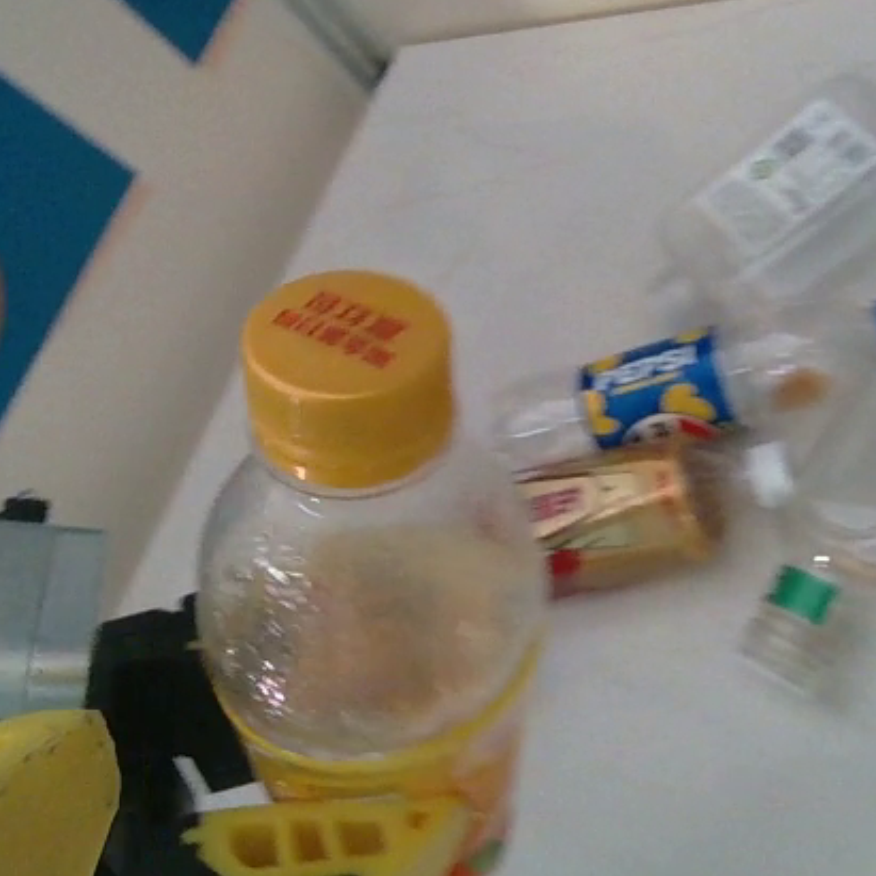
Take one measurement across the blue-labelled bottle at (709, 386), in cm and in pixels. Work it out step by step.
Physical span: about 5.4 cm
Opposite edges: (697, 331), (721, 433)
Span in the image = sqrt((721 - 697)^2 + (433 - 331)^2) = 105 px
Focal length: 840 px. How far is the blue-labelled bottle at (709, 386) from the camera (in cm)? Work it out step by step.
Distance from the camera = focal length * physical span / span in the image = 840 * 5.4 / 105 = 43.2 cm
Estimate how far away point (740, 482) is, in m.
0.445
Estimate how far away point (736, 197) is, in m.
0.459
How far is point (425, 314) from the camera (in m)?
0.122
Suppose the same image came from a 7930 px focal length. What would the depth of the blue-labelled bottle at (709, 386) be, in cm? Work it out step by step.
Distance from the camera = focal length * physical span / span in the image = 7930 * 5.4 / 105 = 407.8 cm
